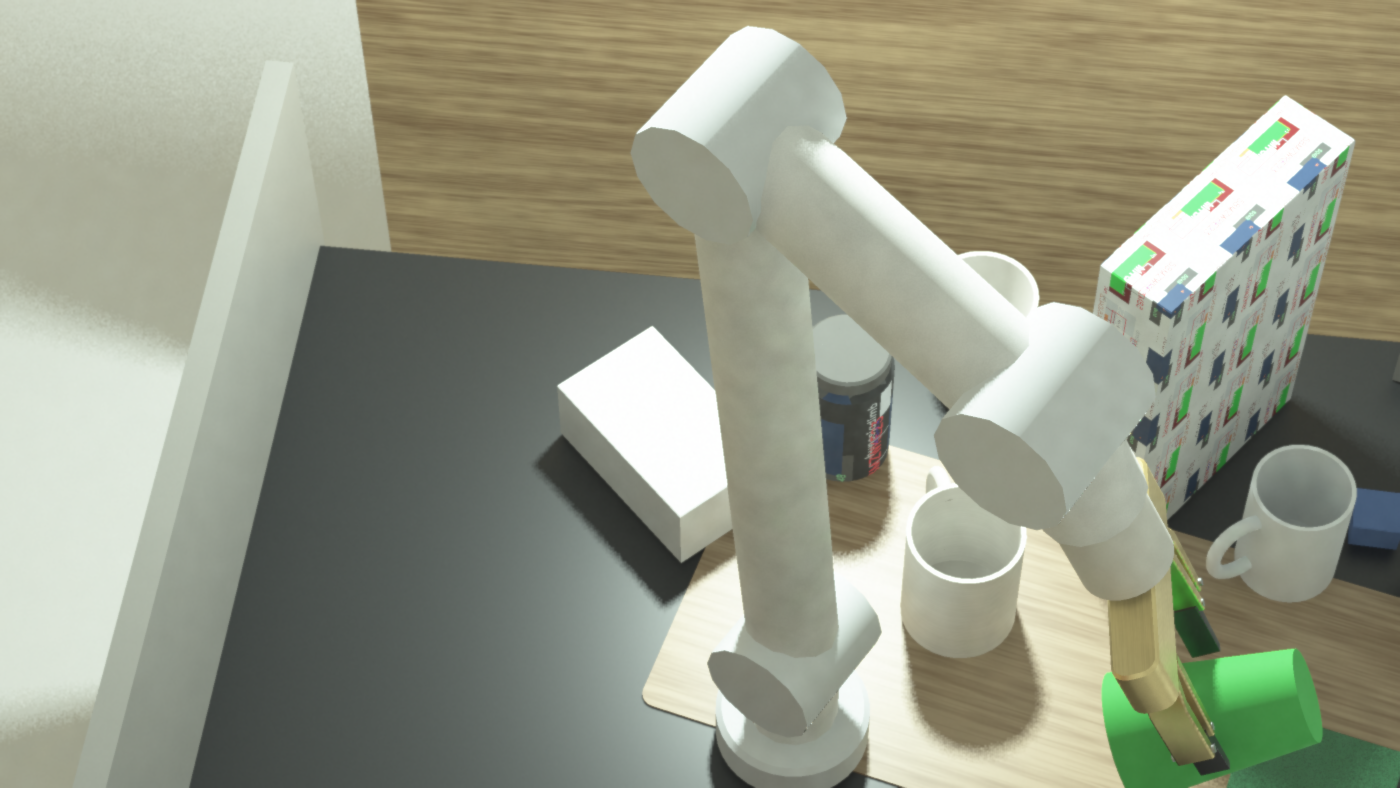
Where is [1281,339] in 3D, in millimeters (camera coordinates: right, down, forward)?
(404, -38, 2161)

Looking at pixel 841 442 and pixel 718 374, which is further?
pixel 841 442

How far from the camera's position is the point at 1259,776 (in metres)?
2.049

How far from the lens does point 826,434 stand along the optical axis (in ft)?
7.139

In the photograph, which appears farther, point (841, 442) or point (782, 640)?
point (841, 442)

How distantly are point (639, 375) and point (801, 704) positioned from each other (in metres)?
0.334

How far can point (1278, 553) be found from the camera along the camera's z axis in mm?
2120

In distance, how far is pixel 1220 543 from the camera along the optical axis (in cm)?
211.0

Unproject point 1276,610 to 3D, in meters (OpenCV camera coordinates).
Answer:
(0.401, 0.150, 2.161)

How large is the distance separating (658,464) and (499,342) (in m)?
0.203

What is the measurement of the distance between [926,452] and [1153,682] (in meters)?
0.641

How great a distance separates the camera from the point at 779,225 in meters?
1.608

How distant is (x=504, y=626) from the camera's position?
7.088 feet

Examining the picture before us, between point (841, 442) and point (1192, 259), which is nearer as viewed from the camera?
point (1192, 259)

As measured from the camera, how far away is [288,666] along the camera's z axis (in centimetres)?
214.3

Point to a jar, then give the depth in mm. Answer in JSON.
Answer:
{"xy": [852, 398], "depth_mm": 2141}

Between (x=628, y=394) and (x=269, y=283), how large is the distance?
0.869 ft

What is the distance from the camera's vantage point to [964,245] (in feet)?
8.761
